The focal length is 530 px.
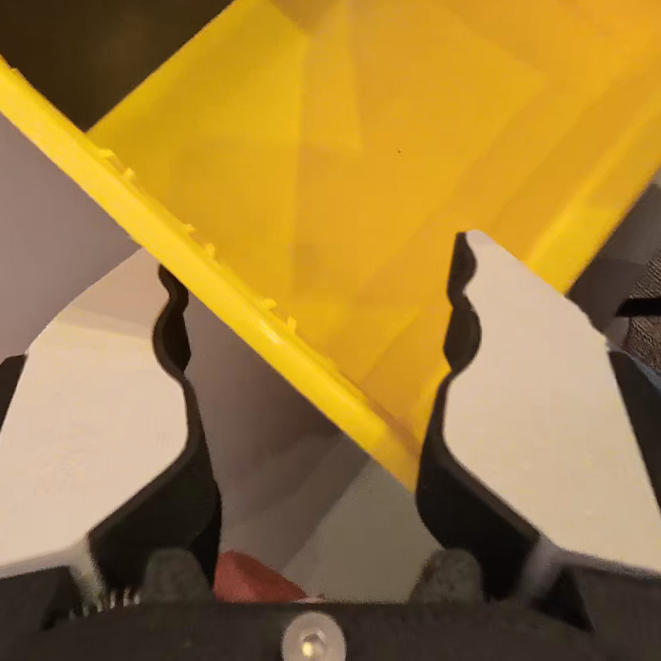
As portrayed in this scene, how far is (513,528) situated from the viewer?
6.6 cm

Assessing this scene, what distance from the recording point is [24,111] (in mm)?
94

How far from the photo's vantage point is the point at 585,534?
0.07m

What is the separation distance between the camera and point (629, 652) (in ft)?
0.18

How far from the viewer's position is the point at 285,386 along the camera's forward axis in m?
0.19

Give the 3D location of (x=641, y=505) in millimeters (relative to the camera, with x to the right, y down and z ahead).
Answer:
(38, 21, 69)

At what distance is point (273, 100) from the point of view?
0.19m

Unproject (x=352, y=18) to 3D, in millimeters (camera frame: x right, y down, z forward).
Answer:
(8, -123, 196)

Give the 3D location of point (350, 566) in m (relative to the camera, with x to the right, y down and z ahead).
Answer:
(0.006, 0.078, 0.188)

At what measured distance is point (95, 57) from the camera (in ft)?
0.48

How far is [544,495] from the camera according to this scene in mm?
69

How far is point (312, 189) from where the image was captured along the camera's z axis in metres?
0.19
